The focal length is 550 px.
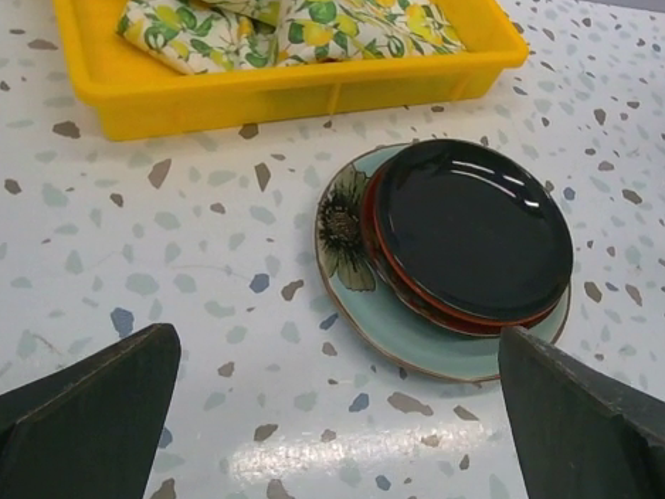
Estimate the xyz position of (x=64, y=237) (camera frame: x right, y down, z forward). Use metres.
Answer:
(-0.172, -0.008, 0.366)

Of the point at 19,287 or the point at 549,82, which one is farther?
the point at 549,82

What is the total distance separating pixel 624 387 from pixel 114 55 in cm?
45.6

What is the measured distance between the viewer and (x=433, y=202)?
388 millimetres

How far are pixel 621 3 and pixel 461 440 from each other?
657 mm

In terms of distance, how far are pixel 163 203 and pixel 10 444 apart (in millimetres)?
327

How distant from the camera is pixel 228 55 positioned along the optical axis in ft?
1.52

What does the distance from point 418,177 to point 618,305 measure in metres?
0.20

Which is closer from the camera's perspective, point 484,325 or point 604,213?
point 484,325

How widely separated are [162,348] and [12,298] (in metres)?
0.25

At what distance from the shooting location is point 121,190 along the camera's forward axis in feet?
1.29

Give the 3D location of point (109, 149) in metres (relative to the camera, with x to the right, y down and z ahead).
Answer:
(-0.160, -0.072, 0.407)

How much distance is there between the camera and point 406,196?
0.38m

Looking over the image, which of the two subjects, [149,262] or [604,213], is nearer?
[149,262]

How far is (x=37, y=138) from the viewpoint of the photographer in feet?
1.31

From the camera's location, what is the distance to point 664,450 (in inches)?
2.63

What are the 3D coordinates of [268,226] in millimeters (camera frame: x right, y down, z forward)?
(-45, -17, 403)

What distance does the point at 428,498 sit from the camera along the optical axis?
0.33 m

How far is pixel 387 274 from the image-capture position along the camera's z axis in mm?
356

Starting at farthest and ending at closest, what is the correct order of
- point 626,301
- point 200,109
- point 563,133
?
point 563,133
point 626,301
point 200,109

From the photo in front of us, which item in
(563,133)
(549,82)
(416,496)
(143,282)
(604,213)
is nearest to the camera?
(416,496)

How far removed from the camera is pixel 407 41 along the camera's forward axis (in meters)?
0.45

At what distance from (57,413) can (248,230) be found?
0.31 m
